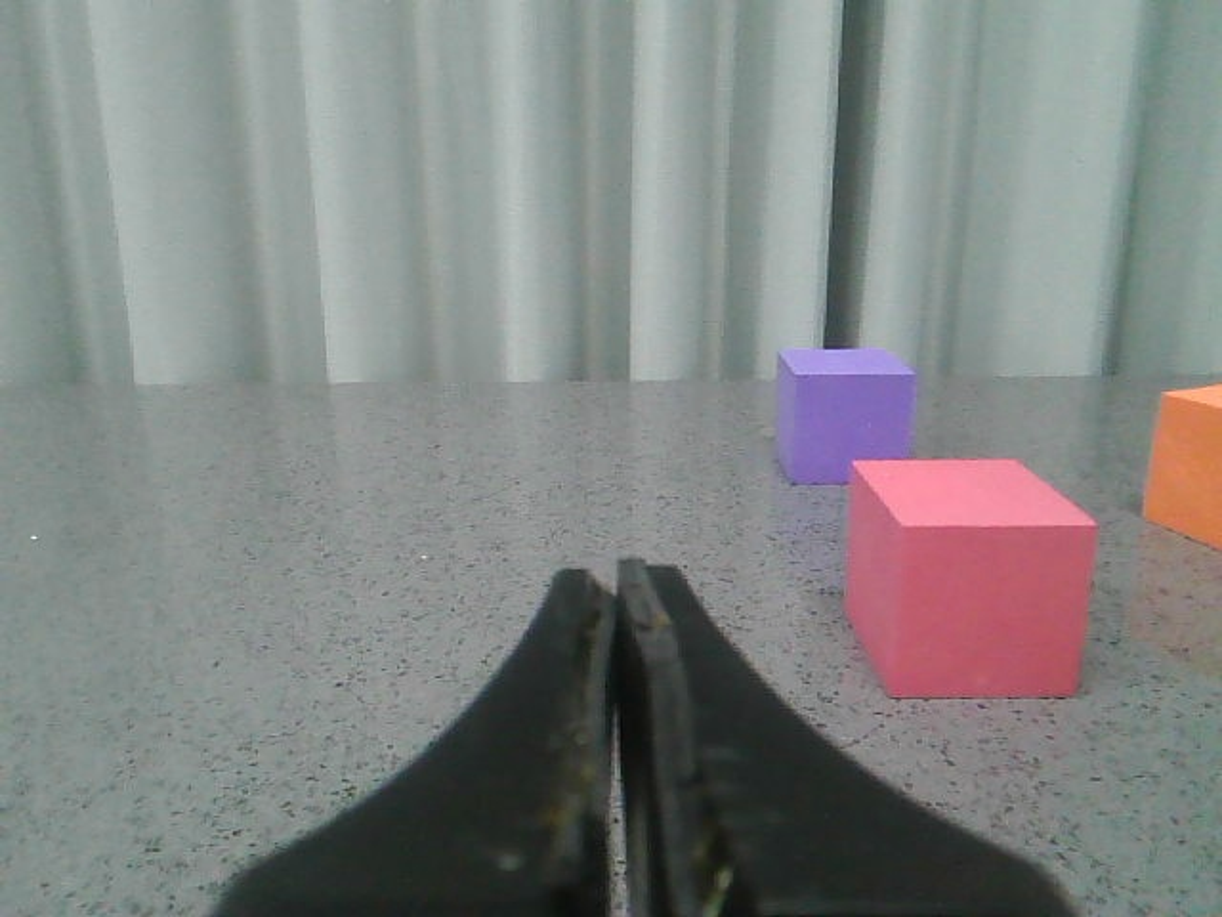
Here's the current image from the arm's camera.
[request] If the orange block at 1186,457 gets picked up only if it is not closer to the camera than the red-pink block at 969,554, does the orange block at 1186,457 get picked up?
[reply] yes
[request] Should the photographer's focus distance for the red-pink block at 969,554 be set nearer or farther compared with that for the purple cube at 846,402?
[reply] nearer
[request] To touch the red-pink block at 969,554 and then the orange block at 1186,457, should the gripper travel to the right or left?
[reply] right
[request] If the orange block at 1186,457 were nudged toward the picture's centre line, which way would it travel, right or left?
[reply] left
